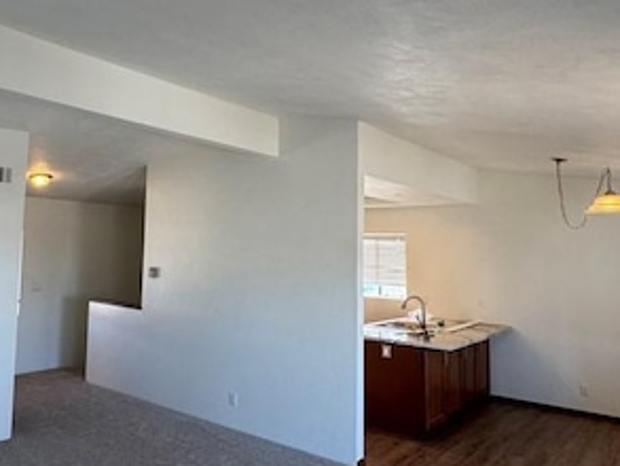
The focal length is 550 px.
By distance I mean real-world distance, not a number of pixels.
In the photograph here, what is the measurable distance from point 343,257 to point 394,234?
329 cm

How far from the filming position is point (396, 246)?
7784mm

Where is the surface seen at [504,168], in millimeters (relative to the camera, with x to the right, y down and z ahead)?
(2054, -755, 6765)

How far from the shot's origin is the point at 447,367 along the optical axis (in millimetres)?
5895

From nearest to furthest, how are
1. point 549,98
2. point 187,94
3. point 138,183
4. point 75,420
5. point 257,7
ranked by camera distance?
point 257,7
point 549,98
point 187,94
point 75,420
point 138,183

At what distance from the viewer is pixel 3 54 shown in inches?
103

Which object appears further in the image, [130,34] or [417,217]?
[417,217]

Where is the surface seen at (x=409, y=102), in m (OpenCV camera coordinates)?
(0.60, -0.87, 3.80)

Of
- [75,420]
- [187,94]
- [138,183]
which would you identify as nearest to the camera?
[187,94]

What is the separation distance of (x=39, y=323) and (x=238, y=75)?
211 inches

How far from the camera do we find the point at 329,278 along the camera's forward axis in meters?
4.67

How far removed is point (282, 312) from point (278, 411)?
0.85 metres

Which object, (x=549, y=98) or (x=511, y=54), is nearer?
(x=511, y=54)

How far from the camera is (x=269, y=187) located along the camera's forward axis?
16.6 ft

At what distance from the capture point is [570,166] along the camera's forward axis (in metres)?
5.96

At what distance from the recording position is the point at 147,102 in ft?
11.6

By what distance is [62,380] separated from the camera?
6529 mm

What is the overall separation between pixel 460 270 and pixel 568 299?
3.71 ft

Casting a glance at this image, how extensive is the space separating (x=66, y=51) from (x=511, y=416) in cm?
581

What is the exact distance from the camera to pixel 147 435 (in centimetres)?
476

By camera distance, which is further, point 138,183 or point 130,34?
point 138,183

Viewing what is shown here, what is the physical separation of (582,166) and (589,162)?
374 millimetres

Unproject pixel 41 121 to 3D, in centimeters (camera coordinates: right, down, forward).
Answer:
(-226, -93, 417)
